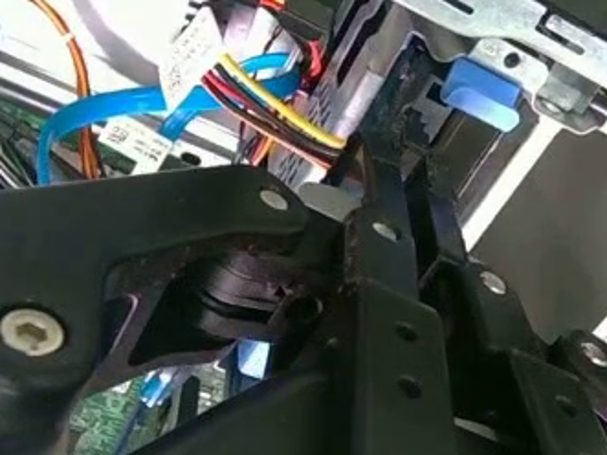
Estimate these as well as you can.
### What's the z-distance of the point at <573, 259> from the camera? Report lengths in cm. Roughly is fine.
I'd estimate 22 cm.

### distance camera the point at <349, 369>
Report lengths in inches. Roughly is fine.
The depth is 3 in.

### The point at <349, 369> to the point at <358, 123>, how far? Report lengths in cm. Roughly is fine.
I'd say 9 cm.

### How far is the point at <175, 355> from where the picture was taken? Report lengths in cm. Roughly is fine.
About 10 cm.

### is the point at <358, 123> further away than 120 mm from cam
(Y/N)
Y

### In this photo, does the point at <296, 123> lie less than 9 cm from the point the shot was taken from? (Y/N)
N

